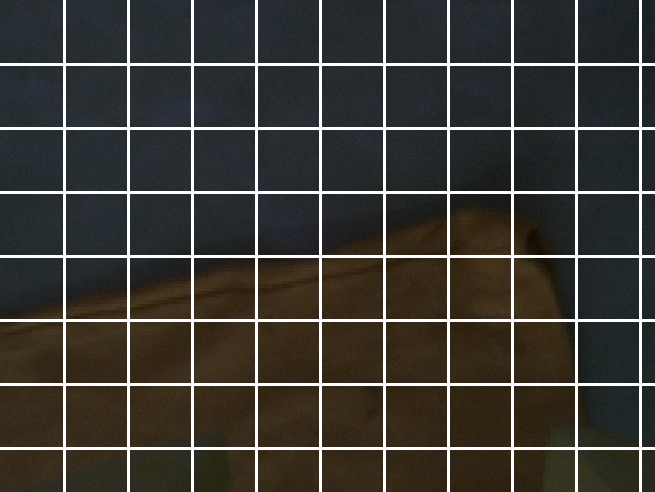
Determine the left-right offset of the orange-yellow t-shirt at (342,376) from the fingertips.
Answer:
1.1cm left or so.
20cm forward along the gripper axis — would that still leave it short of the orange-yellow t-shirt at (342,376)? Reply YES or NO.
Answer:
NO
